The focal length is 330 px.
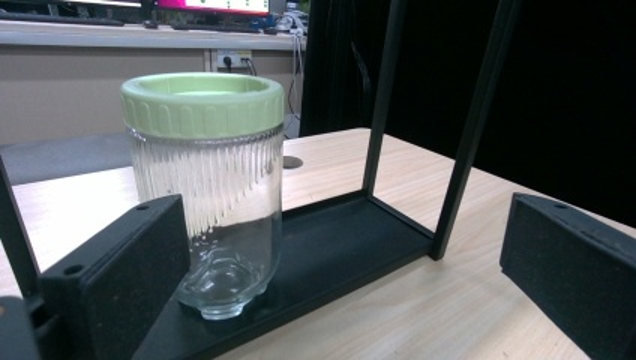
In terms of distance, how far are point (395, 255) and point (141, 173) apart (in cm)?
20.3

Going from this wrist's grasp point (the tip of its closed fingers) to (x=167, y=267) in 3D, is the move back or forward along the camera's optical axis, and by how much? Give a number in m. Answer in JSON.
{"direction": "back", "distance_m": 0.034}

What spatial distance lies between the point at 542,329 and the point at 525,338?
0.063ft

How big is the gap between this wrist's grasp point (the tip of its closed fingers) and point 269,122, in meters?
0.063

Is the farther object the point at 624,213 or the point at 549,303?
the point at 624,213

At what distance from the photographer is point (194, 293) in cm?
17.8

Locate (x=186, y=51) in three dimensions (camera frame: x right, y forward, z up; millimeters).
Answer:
(-567, 1399, 555)

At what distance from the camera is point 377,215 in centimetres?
32.8

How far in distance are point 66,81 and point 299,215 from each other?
1323mm

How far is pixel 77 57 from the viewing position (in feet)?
3.892

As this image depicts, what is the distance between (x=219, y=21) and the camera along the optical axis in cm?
173.4

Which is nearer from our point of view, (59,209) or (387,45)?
(387,45)

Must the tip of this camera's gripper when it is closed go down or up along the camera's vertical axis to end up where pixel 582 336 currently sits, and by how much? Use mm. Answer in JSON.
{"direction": "down", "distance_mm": 23}

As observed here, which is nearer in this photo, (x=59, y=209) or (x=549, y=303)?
(x=549, y=303)

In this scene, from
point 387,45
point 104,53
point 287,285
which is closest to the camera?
point 287,285

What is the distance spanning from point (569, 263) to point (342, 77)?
4.606ft

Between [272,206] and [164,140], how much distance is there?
0.065 m

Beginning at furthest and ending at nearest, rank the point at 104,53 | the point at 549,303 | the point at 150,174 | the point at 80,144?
the point at 80,144 → the point at 104,53 → the point at 150,174 → the point at 549,303

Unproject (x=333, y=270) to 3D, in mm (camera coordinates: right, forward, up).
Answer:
(12, 254, -71)

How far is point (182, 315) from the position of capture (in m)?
0.207

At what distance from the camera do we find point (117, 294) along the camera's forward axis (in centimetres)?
6.0

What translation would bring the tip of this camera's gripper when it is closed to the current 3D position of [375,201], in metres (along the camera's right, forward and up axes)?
(0.052, 0.234, -0.015)

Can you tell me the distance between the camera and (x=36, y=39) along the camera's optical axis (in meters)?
1.094

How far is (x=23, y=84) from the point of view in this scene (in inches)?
44.30

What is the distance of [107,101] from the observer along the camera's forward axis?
1289mm

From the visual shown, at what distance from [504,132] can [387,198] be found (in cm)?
59.3

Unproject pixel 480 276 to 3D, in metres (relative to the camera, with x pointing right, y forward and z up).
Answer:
(0.140, 0.280, -0.083)
